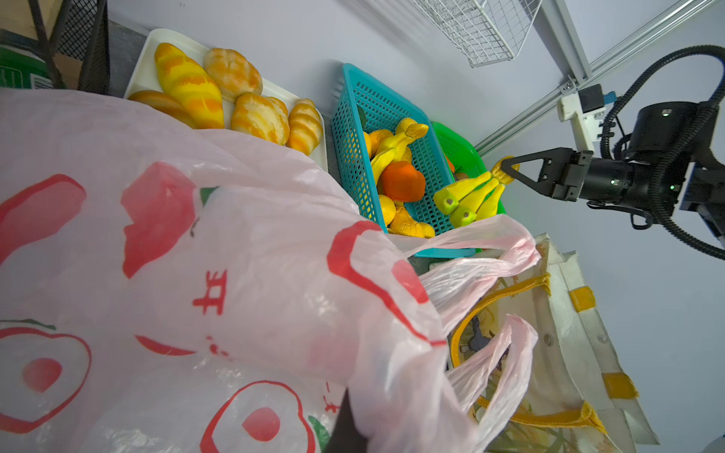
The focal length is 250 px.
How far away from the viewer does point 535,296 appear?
373 millimetres

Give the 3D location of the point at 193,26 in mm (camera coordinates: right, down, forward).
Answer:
(-263, -279, 386)

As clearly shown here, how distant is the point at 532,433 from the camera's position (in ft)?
1.21

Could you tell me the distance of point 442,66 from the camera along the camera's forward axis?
556 millimetres

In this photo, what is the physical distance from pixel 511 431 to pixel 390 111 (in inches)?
23.36

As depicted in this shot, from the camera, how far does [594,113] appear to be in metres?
0.35

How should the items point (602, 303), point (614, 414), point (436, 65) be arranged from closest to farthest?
point (614, 414) → point (436, 65) → point (602, 303)

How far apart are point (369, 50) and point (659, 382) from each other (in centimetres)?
87.6

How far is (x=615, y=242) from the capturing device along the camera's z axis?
60.3cm

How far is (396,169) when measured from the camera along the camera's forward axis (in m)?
0.47

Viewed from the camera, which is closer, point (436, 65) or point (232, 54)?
point (232, 54)

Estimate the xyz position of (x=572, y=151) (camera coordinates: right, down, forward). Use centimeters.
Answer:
(28.9, -9.3, 35.6)

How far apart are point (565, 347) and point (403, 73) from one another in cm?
58.7

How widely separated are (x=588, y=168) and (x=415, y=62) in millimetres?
366

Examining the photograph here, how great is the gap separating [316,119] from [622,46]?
28.74 inches

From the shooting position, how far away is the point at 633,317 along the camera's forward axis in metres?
0.57

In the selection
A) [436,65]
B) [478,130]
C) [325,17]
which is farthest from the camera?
[478,130]

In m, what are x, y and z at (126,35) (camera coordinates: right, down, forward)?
(-0.313, -0.228, 0.332)

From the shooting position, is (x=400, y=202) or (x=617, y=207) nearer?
(x=617, y=207)

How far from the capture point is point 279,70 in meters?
0.47

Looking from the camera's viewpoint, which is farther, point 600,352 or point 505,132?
point 505,132

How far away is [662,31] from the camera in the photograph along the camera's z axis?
0.56 metres

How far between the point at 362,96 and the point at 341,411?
0.54 meters
